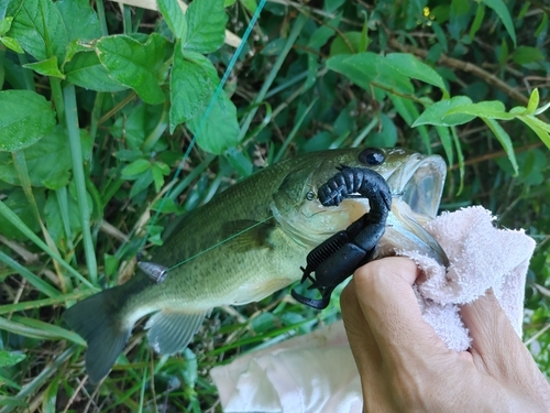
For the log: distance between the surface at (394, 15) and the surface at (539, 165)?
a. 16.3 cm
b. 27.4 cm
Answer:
a
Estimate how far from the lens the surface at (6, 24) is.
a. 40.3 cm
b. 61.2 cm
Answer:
a
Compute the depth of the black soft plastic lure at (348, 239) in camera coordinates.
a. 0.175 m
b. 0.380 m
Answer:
b
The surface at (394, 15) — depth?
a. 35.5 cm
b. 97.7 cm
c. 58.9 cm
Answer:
c
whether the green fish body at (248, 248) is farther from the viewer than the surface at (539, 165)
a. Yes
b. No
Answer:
b
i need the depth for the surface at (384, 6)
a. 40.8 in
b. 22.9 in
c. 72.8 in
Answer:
b
